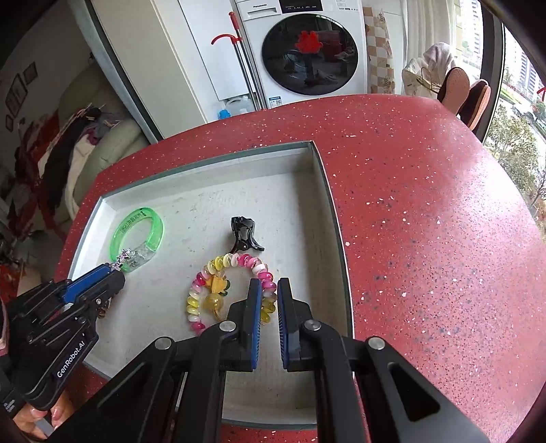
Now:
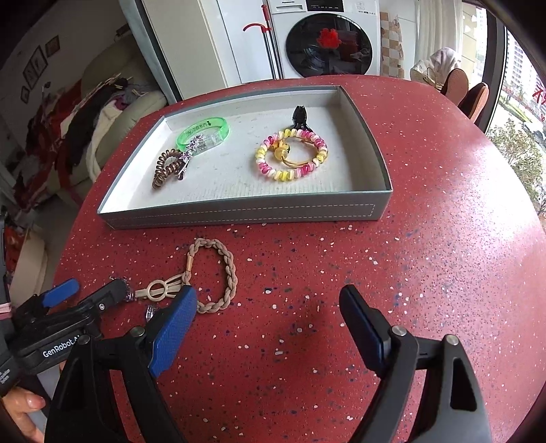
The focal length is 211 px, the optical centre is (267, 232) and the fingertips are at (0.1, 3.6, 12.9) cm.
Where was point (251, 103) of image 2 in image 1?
[191, 178]
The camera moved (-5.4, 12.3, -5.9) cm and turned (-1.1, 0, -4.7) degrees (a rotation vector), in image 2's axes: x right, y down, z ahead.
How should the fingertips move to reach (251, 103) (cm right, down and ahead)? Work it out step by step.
In image 1: (191, 178)
Lens distortion: too large to triangulate
Depth ≈ 26.6 cm
Right of the camera ≈ -2.3 cm
Down from the camera ≈ -19.0 cm
From the fingertips = (right, down, depth) − fingertips = (-2.3, -19.0, 26.6) − (0.1, 3.6, 12.9) = (-2.4, -22.6, 13.7) cm
Between the fingers? no
